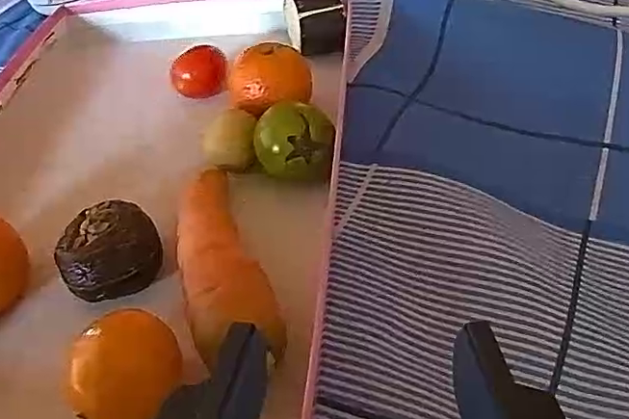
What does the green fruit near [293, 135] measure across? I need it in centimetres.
3.1 cm.
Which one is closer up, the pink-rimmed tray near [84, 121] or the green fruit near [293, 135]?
The green fruit.
